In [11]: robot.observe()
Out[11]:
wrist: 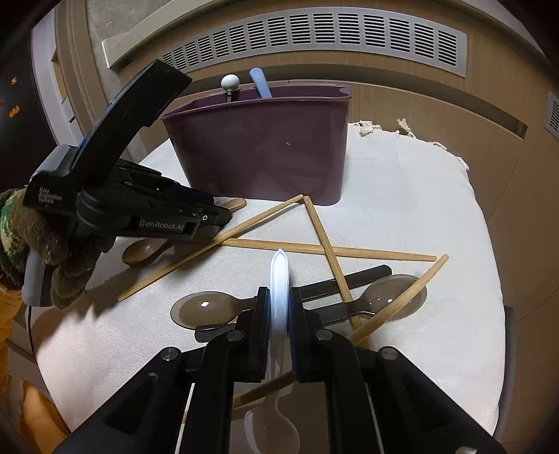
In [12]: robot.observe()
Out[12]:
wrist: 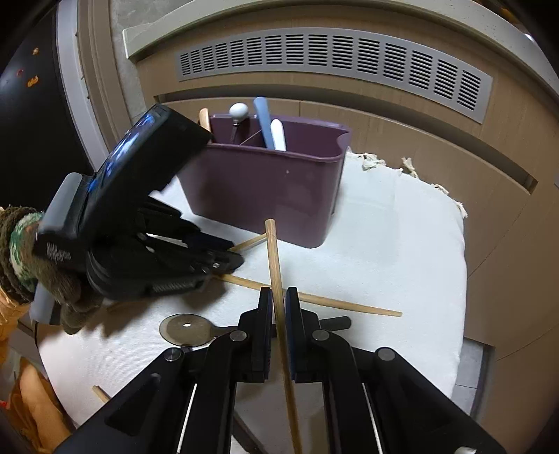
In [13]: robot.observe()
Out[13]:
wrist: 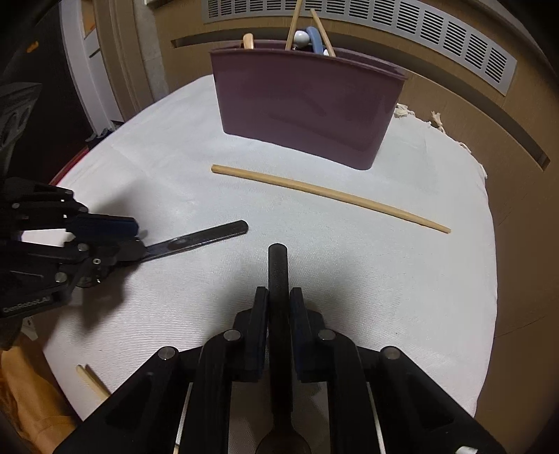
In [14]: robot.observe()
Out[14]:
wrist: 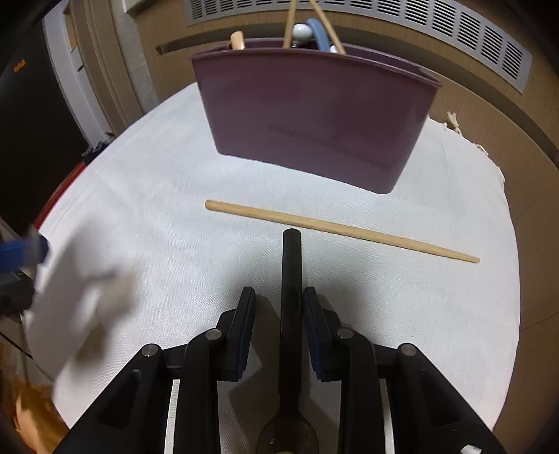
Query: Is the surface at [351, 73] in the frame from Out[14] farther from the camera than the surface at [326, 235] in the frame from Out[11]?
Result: no
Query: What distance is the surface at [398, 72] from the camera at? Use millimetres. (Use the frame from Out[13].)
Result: around 124 millimeters
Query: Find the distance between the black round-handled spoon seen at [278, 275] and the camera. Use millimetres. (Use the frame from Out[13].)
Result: around 135 millimeters
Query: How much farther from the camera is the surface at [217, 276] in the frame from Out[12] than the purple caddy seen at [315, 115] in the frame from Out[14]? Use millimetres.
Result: 73 millimeters
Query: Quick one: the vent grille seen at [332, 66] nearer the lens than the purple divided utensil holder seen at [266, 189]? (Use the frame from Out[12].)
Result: no
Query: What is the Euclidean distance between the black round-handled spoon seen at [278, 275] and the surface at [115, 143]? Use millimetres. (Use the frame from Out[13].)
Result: around 326 millimeters
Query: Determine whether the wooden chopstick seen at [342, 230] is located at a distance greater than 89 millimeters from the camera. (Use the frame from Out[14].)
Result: yes
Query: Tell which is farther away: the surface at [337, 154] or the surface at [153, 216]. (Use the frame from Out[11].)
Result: the surface at [337, 154]
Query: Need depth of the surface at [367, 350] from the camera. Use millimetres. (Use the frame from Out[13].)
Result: around 72 millimeters
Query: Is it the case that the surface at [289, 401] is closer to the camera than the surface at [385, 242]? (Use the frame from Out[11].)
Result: yes
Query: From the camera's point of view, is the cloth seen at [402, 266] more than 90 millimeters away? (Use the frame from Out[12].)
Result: yes
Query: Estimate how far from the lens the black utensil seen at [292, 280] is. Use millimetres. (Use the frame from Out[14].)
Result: around 126 millimeters
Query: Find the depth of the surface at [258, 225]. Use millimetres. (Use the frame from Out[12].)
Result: around 228 millimeters
